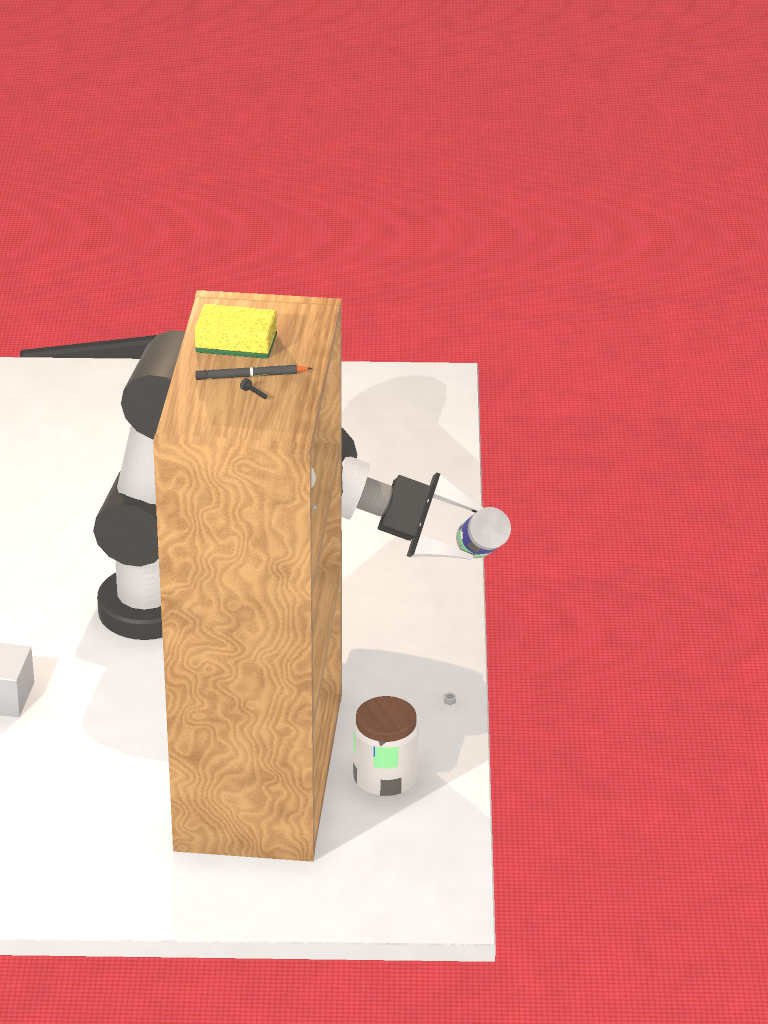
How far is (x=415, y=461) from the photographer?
4274 millimetres

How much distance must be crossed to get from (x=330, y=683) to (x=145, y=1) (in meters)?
4.242

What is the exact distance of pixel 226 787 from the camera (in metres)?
3.497

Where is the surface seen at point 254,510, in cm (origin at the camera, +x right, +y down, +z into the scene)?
(-14.9, -0.2, 324.2)

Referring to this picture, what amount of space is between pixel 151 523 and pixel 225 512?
1.870 ft

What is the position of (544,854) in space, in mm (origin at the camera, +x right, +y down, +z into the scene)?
(281, 601, 4933)

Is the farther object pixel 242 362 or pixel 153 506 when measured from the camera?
pixel 153 506

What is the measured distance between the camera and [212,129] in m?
7.079

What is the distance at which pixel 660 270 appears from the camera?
6.541 metres

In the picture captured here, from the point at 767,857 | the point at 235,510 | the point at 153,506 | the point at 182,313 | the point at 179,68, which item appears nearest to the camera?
the point at 235,510

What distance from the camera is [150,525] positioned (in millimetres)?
3805

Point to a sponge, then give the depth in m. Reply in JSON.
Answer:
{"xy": [236, 331], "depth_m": 3.326}

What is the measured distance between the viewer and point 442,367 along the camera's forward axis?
448.6 cm

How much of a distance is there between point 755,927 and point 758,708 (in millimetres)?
584

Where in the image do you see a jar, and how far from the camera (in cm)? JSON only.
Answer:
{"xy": [385, 746], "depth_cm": 360.1}

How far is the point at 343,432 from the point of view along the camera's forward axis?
12.295ft

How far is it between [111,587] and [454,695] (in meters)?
0.520

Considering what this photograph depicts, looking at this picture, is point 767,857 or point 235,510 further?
point 767,857

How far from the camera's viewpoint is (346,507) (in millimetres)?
3714
